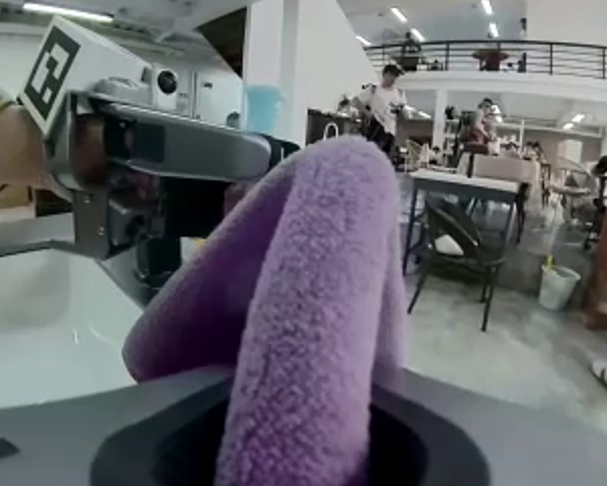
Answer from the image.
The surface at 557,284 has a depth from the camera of 1.68 meters.
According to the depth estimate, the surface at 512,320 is 1.66 meters from the camera.
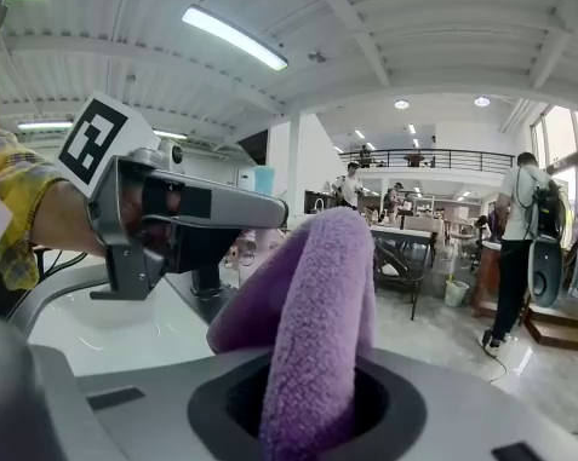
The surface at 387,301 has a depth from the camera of 1.72 meters.
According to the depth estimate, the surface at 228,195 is 0.12 meters from the camera.
